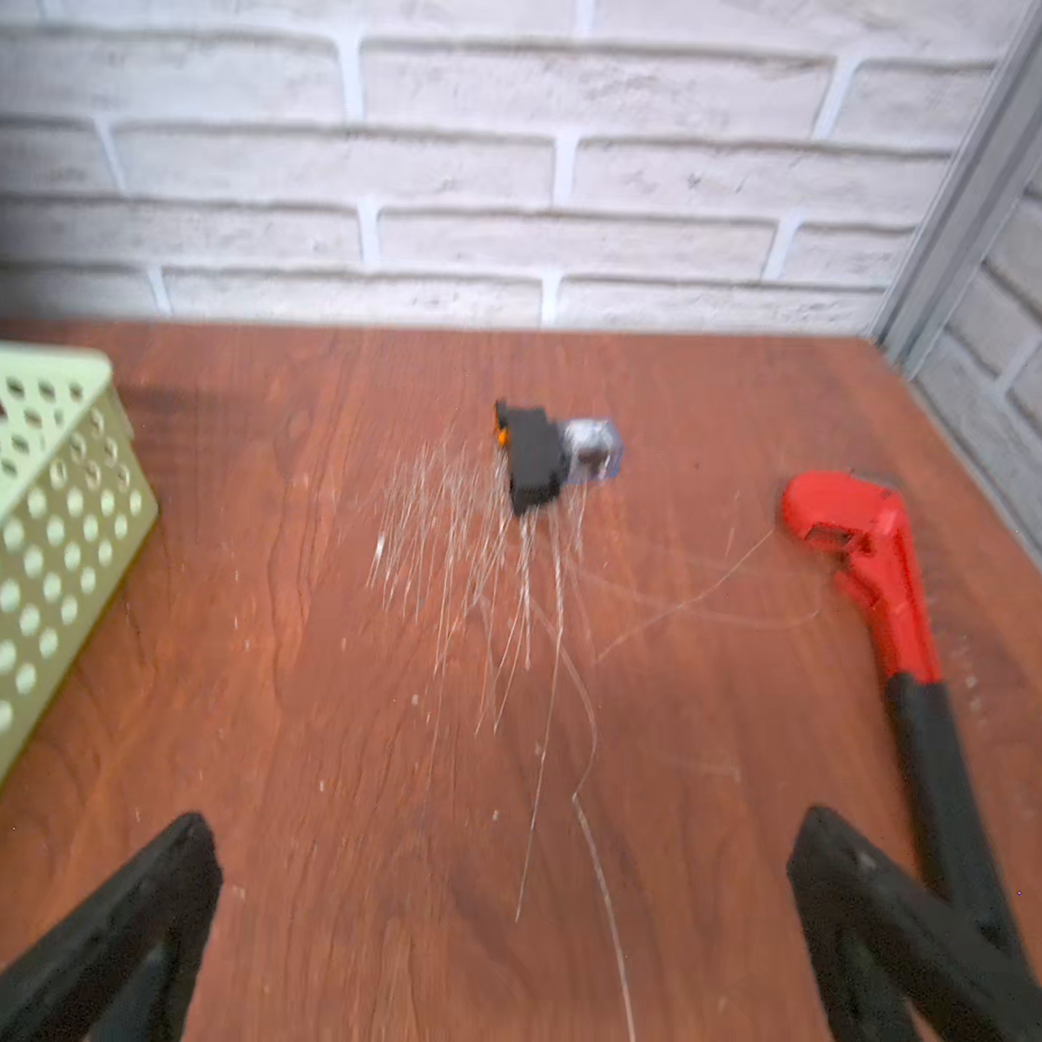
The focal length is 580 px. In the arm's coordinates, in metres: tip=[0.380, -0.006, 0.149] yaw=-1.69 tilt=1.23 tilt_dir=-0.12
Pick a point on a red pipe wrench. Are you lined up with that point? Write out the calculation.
Red pipe wrench: pixel (867, 549)
Where the gripper would land, going straight down: (519, 981)
Gap right in the picture ≈ 0.174 m
Gap up in the picture ≈ 0.162 m
Picture right, in the arm's axes = (cos(yaw), sin(yaw)) = (cos(-1.69), sin(-1.69)) = (-0.119, -0.993)
Picture up, in the arm's axes = (-sin(yaw), cos(yaw)) = (0.993, -0.119)
Move = gap right × picture right + gap up × picture up = 0.174 × (-0.119, -0.993) + 0.162 × (0.993, -0.119) = (0.140, -0.192) m
Goal = tip + move = (0.380, -0.006) + (0.140, -0.192) = (0.520, -0.198) m
Length of the move = √(0.140² + (-0.192)²) = 0.238 m
Lined up (within 0.02 m)? 0.238 ≥ 0.02, so no
